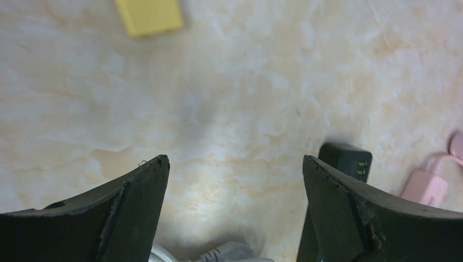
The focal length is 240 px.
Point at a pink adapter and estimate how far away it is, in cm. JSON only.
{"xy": [425, 189], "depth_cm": 31.2}
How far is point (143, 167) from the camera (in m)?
0.12
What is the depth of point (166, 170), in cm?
14.7
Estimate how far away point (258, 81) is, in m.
0.22
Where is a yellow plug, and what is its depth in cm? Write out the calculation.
Location: (152, 16)
Endpoints: (123, 19), (182, 19)
Span in the image = 182 - 123 = 59 px
Physical span ≈ 3.9 cm
Distance = focal length × physical span / span in the image = 240 × 3.9 / 59 = 15.9 cm
